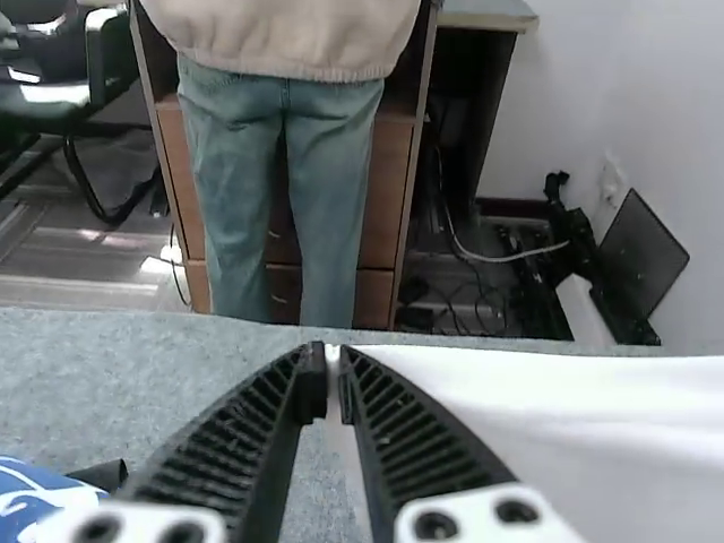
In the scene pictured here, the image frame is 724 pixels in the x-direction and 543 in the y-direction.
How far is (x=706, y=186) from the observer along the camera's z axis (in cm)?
111.7

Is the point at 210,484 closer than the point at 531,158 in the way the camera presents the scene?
Yes

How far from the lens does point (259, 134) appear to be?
900 mm

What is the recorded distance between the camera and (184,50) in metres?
0.786

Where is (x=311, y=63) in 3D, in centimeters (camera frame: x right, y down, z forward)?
(-5.9, -30.9, 78.8)

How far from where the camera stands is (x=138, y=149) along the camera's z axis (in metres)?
2.096

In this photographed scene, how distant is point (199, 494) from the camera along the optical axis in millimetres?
80

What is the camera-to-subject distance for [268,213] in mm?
1043

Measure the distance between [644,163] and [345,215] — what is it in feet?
2.850

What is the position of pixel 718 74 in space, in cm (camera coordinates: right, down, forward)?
(78.4, -40.9, 108.8)

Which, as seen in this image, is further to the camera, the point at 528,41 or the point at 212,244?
the point at 528,41

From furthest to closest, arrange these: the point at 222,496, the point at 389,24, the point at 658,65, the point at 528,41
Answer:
1. the point at 528,41
2. the point at 658,65
3. the point at 389,24
4. the point at 222,496

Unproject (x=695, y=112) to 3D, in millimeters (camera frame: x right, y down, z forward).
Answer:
(780, -348, 1163)

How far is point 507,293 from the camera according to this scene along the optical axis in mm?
1660

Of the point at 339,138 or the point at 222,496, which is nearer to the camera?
the point at 222,496

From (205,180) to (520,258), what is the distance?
1162 millimetres

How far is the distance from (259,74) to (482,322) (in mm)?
1040

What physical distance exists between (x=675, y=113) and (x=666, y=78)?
0.104 m

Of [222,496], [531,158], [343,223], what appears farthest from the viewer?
[531,158]

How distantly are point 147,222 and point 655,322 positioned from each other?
5.256 ft

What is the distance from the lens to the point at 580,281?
4.940 ft

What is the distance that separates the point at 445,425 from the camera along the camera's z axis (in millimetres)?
96

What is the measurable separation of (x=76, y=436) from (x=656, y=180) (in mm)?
1393
